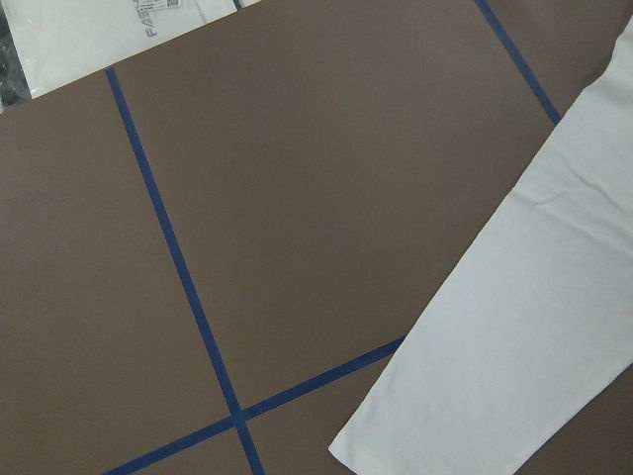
Q1. camera to point (x=260, y=240) distance pls
Measure in centimetres. Leave out the unit.
A1. 45.1

Q2. What's the distance to point (x=381, y=252) from the camera position? Measure in centimetres. Leave out the unit.
A2. 44.0

Q3. Is it point (x=265, y=48) or point (x=156, y=418) that's closer to the camera?
A3. point (x=156, y=418)

